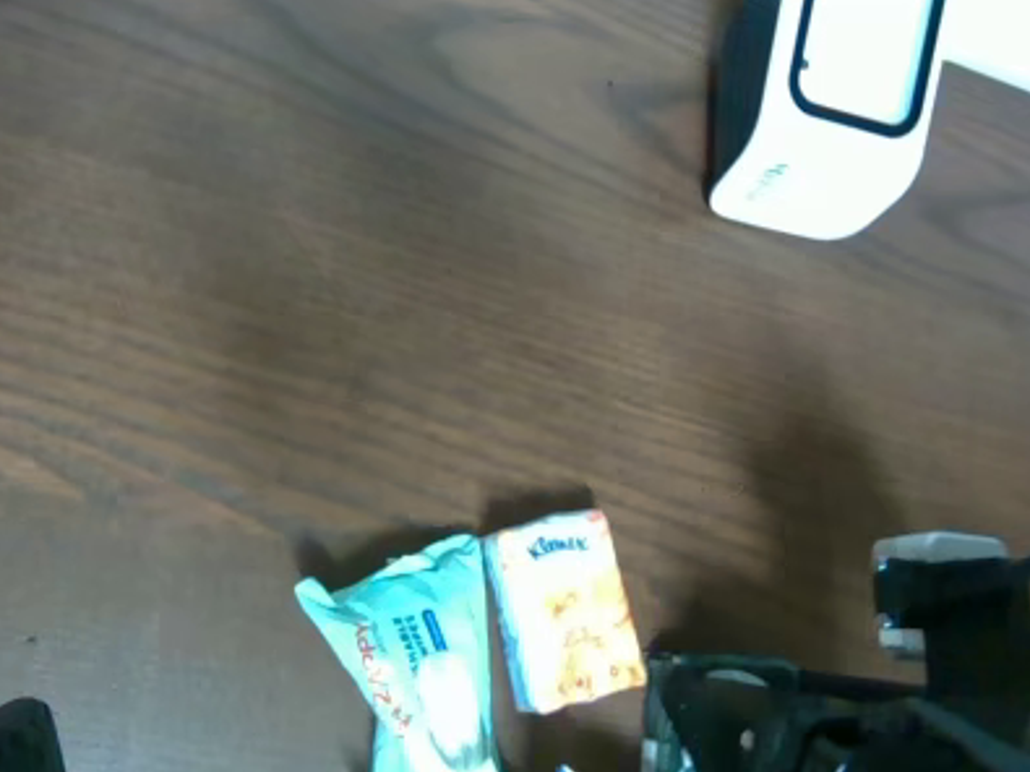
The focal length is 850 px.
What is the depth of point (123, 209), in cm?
35.2
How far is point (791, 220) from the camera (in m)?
0.429
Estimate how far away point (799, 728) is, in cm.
27.7
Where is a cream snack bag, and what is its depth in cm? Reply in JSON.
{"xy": [564, 608], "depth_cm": 33.7}
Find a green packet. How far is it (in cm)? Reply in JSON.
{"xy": [402, 622], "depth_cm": 31.6}
